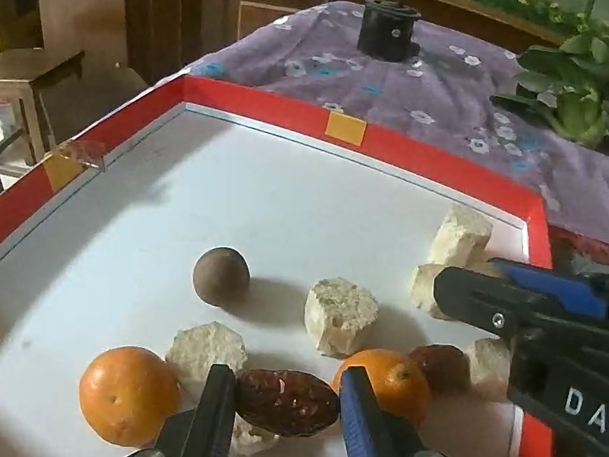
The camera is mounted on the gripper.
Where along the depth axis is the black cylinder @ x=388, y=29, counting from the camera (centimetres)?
About 42 cm.

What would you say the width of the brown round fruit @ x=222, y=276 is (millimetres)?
Somewhere near 25 mm.

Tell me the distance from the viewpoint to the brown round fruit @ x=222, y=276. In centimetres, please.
About 17 cm from the camera.

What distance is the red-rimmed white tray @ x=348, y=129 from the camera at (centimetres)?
Depth: 27 cm.

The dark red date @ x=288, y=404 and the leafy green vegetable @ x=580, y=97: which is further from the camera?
The leafy green vegetable is the farther one.

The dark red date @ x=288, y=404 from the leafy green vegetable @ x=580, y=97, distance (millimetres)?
Around 425 mm, point to point.

